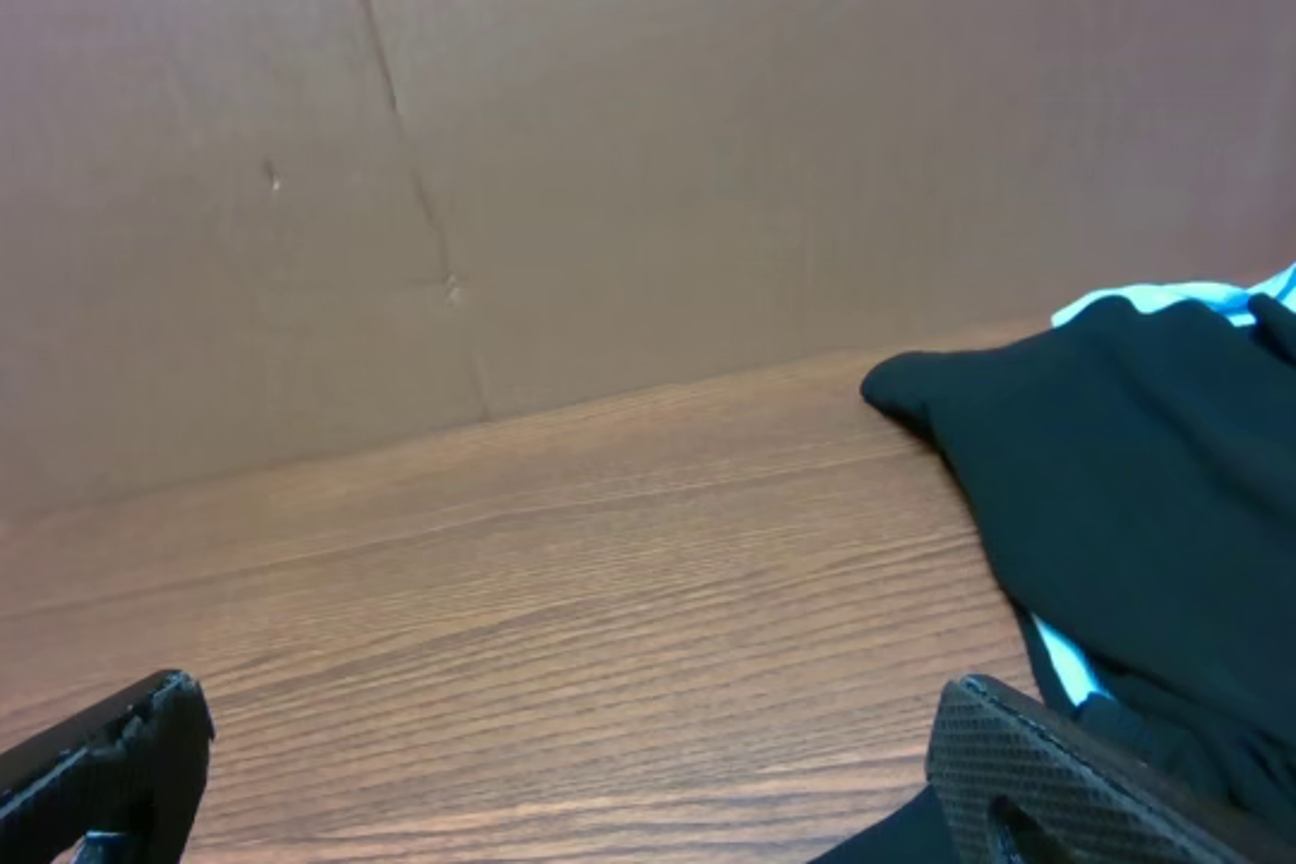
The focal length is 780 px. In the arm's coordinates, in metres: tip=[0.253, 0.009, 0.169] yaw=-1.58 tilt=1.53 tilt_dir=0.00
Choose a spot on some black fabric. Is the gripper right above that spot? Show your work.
Black fabric: pixel (1134, 433)
Going straight down, the gripper lands: below the image
Offset right in the image ≈ 0.250 m
Offset up in the image ≈ 0.276 m
Image right, in the arm's axes = (cos(yaw), sin(yaw)) = (cos(-1.58), sin(-1.58)) = (-0.009, -1.000)
Image up, in the arm's axes = (-sin(yaw), cos(yaw)) = (1.000, -0.009)
Move = offset right * image right + offset up * image up = 0.250 * (-0.009, -1.000) + 0.276 * (1.000, -0.009) = (0.274, -0.252) m
New position = tip + move = (0.253, 0.009) + (0.274, -0.252) = (0.527, -0.243) m
Length of the move = sqrt(0.274^2 + (-0.252)^2) = 0.372 m
Lined up (within 0.02 m)? 0.372 >= 0.02, so no
